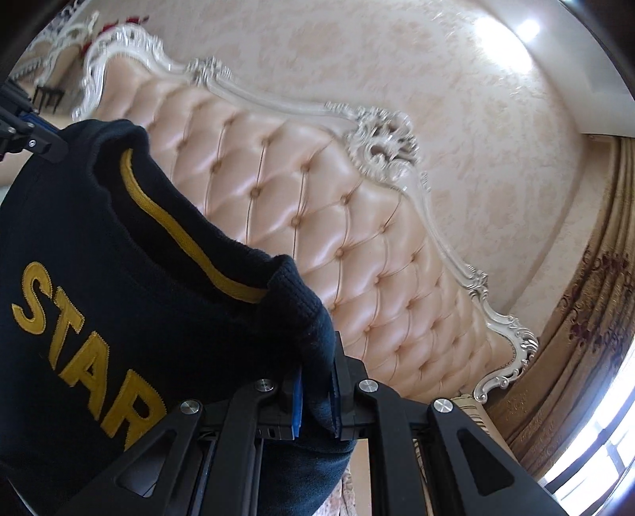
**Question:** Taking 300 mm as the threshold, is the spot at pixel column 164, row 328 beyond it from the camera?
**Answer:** No

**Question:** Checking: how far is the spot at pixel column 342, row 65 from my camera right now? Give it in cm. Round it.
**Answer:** Around 70 cm

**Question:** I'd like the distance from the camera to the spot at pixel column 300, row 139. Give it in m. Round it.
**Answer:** Around 0.60 m

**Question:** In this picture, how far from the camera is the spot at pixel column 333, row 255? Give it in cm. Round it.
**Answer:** Around 61 cm

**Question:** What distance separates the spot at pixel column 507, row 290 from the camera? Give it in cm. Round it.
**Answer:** Around 92 cm

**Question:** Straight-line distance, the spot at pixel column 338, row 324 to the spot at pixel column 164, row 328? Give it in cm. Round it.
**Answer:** Around 54 cm

